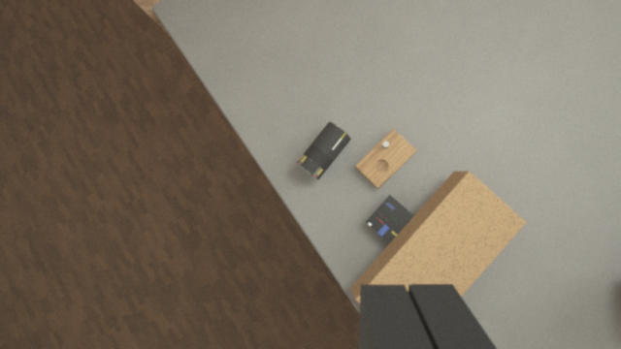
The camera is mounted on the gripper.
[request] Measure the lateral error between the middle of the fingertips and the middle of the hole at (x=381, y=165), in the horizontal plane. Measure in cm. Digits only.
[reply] 10
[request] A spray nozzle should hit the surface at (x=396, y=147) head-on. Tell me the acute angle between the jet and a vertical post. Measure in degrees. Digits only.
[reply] 0
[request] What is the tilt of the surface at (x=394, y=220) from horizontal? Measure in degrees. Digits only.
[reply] 0
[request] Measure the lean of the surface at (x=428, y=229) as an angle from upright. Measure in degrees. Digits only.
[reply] 76
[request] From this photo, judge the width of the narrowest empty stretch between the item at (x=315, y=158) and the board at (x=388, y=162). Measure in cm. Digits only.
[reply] 2
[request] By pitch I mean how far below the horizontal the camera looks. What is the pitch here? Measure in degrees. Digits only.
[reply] 77
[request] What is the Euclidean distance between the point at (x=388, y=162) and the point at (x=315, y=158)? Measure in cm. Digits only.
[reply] 8
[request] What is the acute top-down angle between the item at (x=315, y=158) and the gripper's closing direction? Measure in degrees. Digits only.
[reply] 51
